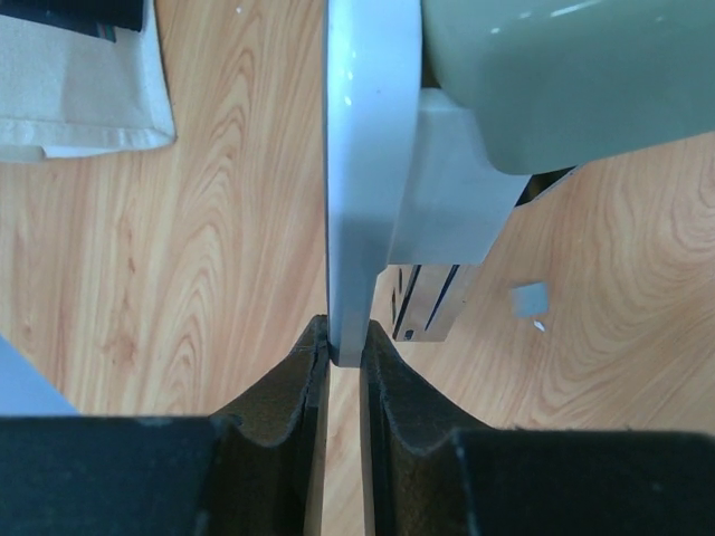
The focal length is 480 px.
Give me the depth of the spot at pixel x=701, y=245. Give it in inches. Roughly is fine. 7 in
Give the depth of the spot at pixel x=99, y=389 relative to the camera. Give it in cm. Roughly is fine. 40 cm
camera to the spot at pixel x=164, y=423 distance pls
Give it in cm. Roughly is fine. 3 cm
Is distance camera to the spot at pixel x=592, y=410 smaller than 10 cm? no
